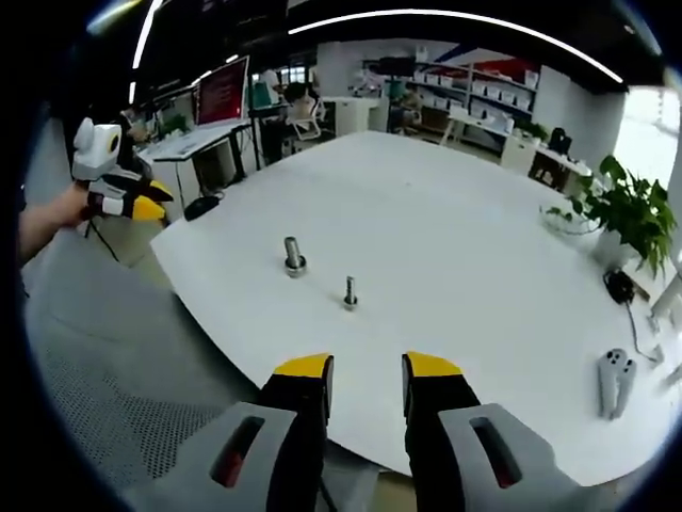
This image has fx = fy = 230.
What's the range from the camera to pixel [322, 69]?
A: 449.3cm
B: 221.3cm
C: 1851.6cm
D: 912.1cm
A: 449.3cm
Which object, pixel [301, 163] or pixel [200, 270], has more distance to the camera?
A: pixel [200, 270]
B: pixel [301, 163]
B: pixel [301, 163]
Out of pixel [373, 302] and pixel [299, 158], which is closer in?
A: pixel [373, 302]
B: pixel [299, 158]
A: pixel [373, 302]
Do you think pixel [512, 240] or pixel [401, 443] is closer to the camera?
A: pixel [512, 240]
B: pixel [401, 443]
B: pixel [401, 443]
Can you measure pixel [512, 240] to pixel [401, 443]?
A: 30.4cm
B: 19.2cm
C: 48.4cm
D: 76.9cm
C: 48.4cm
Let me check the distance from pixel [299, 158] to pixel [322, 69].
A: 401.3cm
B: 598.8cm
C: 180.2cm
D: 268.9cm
B: 598.8cm
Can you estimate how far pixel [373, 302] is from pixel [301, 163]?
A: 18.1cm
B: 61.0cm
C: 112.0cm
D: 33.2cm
B: 61.0cm
